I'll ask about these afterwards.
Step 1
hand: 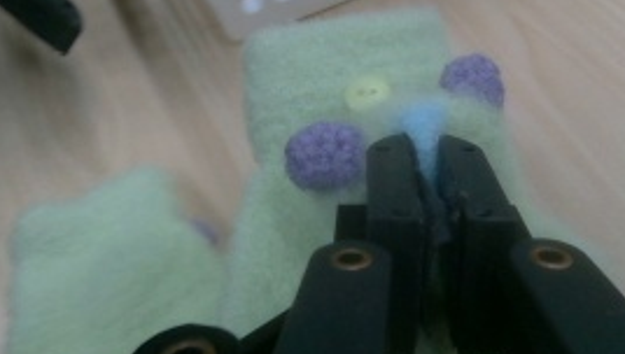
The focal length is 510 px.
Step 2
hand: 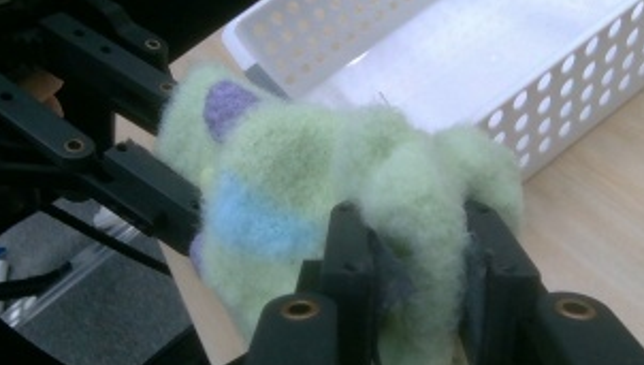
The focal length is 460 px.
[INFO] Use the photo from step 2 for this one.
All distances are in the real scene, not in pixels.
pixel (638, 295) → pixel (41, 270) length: 1.725 m
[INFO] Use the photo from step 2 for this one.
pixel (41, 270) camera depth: 1.555 m
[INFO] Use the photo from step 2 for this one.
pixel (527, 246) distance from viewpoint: 0.236 m
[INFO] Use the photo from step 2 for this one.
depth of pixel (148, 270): 1.336 m
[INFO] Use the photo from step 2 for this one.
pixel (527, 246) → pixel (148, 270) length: 1.268 m
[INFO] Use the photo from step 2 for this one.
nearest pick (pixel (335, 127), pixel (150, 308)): Pixel (335, 127)
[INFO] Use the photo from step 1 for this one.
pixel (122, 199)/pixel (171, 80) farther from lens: Pixel (171, 80)
